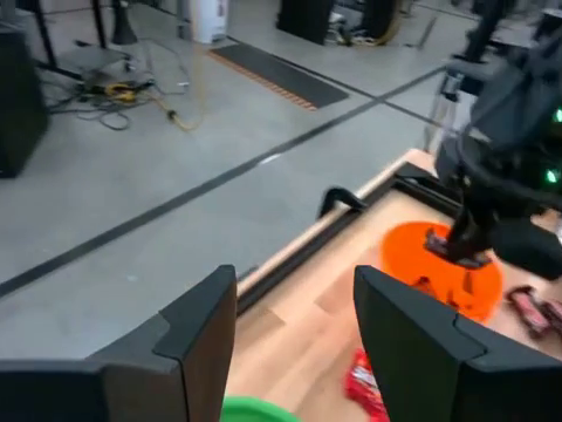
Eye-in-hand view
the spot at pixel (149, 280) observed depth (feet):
5.2
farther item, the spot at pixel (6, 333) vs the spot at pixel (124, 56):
spot at pixel (124, 56)
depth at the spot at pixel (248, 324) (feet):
1.7
